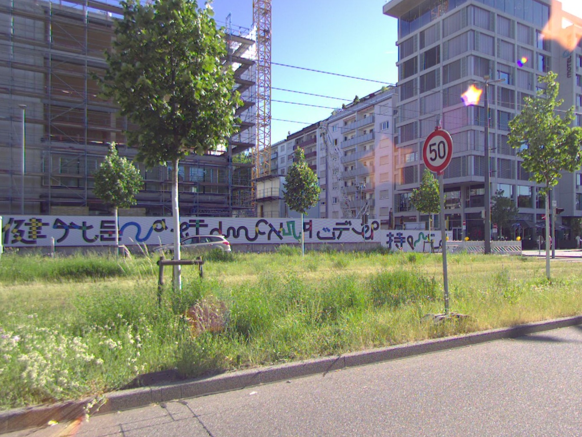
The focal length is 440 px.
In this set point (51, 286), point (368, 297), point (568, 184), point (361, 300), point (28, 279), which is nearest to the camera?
point (368, 297)

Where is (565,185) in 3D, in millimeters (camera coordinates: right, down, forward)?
(40362, -4653, 62063)

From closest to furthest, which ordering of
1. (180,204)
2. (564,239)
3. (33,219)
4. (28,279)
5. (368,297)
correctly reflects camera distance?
1. (368,297)
2. (28,279)
3. (33,219)
4. (180,204)
5. (564,239)

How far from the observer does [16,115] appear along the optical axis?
116ft

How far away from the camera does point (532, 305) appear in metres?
6.97

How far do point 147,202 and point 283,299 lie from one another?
36.7 metres

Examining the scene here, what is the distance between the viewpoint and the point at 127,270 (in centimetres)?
1515

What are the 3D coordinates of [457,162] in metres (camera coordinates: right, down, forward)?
(21.89, -7.08, 56.40)

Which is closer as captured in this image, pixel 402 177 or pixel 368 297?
pixel 368 297

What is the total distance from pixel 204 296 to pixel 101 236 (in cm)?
2901

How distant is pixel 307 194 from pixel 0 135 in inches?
1065

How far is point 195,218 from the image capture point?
34509 millimetres

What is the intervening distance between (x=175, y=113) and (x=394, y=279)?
605 centimetres

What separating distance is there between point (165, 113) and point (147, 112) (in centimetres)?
34

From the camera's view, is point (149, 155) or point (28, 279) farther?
point (28, 279)

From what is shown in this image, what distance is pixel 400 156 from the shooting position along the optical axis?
65965 mm

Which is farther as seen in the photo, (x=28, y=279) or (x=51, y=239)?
(x=51, y=239)

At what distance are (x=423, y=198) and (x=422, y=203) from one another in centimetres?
123

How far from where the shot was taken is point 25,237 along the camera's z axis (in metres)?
30.7

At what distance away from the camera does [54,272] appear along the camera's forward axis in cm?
1438

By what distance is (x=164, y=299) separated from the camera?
651 centimetres

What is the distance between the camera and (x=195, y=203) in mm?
41440

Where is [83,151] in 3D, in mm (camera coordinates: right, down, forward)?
(-17623, -5451, 38675)
